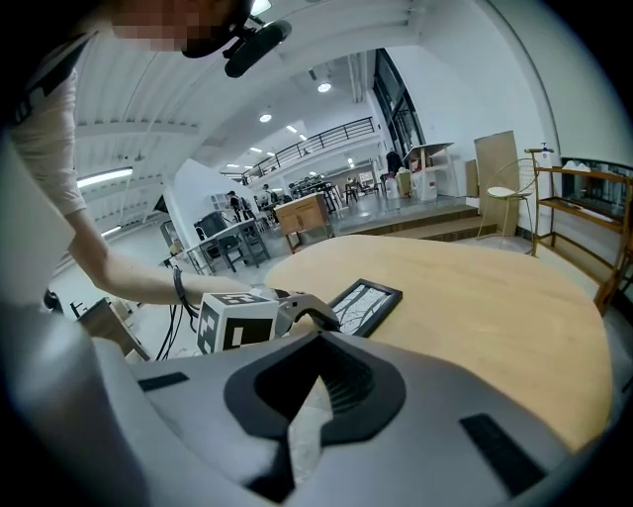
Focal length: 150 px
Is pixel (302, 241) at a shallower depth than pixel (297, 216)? No.
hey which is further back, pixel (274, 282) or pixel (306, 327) Pixel (274, 282).
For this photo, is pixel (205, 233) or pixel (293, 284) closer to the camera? Pixel (293, 284).
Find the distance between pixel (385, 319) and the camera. About 9.6 inches.
